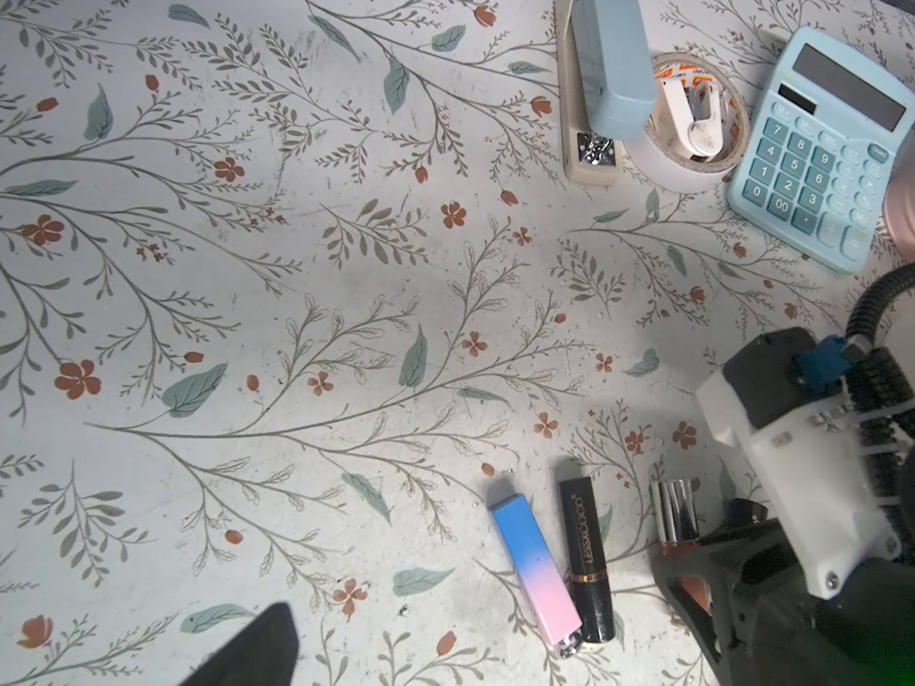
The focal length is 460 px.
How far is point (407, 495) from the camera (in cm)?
24.5
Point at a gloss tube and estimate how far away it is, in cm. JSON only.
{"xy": [536, 570], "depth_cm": 23.4}
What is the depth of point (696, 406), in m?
0.298
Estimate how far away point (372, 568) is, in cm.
23.4
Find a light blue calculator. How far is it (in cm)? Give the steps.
Location: (836, 112)
Edge pixels: (789, 244), (858, 51)
Size in the image = √((858 - 789)² + (244 - 51)²) = 205 px
True size ≈ 15.5 cm
Depth = focal length × true size / size in the image = 460 × 15.5 / 205 = 34.8 cm
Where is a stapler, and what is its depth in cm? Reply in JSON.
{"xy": [604, 63], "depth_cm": 26.1}
